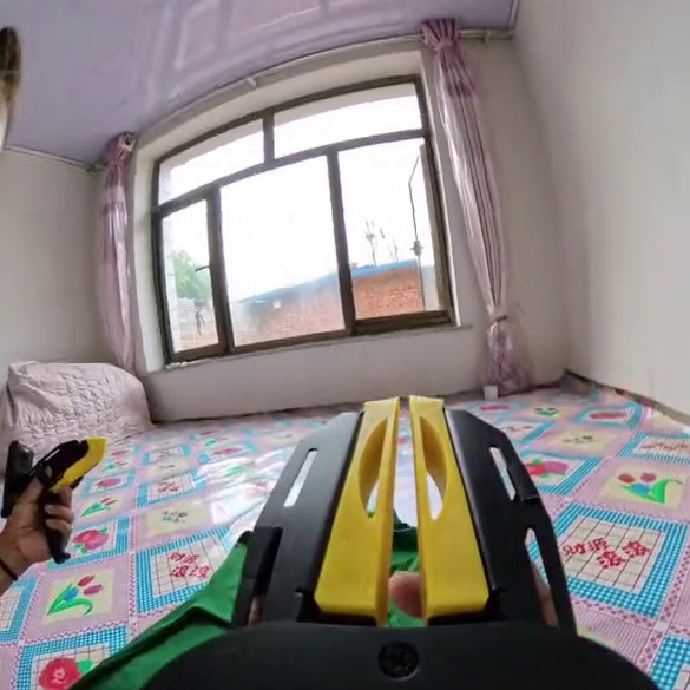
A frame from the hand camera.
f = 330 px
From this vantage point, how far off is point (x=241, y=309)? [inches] Roughly 119.8in.
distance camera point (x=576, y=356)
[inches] 77.4in or so.
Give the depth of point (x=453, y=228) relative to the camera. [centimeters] Around 237.7cm.
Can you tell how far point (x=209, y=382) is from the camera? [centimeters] Somewhere near 287.4cm.
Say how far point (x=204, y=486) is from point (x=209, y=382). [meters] They're about 1.713m apart.
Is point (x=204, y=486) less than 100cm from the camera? No.
